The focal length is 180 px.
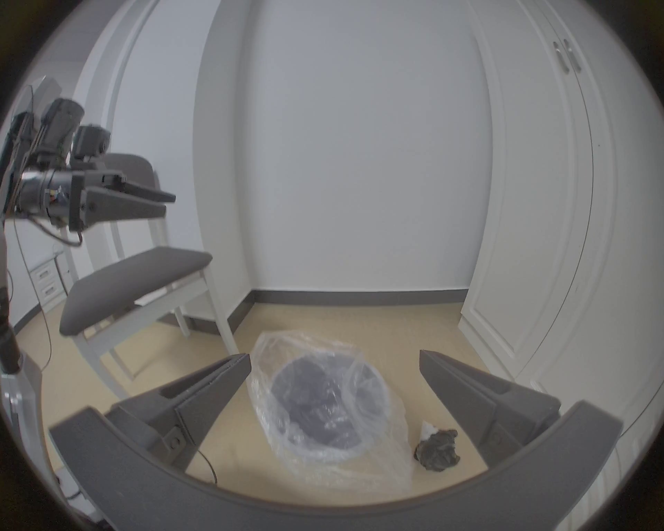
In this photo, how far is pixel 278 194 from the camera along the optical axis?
29.46 inches

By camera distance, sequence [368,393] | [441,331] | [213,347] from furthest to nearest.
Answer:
[441,331], [213,347], [368,393]

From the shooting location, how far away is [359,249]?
835 millimetres

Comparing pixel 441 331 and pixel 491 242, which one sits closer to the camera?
pixel 491 242

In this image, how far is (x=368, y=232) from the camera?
0.802 meters

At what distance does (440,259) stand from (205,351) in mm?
1180

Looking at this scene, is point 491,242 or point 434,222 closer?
point 491,242

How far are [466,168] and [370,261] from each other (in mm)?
657

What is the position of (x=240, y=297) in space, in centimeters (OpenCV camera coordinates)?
(-44.4, 15.6, 81.3)

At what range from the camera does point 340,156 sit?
68.2cm

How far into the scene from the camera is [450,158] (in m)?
0.648

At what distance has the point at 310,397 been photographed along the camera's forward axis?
1.165 feet

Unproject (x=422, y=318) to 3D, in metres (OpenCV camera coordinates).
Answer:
(0.461, 0.265, 0.828)

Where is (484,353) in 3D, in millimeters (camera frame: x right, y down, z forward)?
(609, 349, 531)

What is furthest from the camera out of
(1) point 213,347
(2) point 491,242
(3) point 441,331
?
(3) point 441,331

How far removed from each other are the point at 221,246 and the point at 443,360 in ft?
2.555

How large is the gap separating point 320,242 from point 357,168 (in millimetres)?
365

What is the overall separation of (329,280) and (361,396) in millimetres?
634

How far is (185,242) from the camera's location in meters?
0.539

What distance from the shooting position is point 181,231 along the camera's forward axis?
1.720ft

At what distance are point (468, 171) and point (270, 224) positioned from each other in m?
0.972

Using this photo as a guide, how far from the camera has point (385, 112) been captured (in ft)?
1.960

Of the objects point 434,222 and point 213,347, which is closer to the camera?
point 213,347
